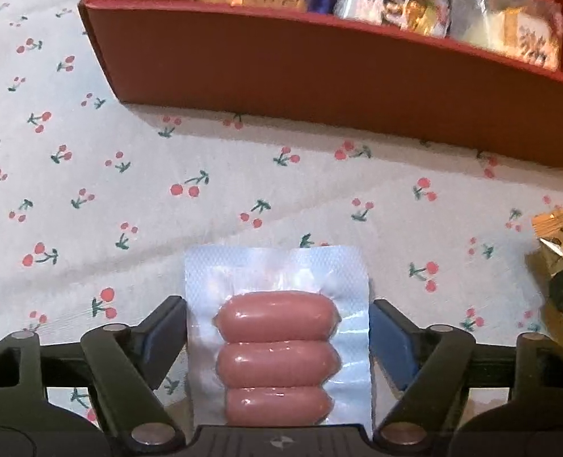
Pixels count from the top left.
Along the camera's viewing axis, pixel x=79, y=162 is 7.6 inches out.
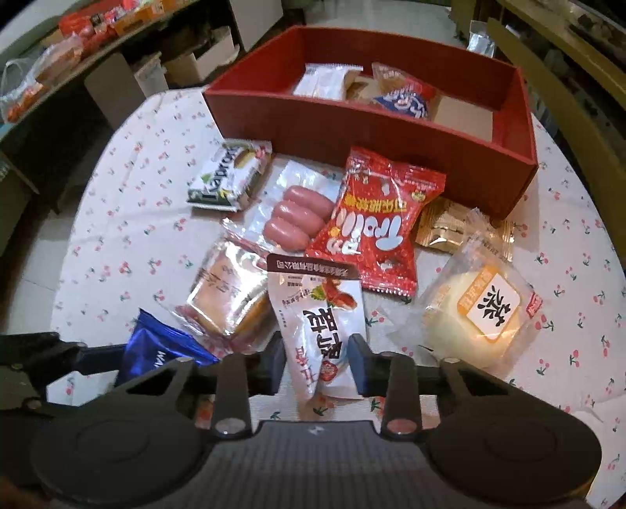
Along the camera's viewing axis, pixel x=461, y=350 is 5.4 inches out.
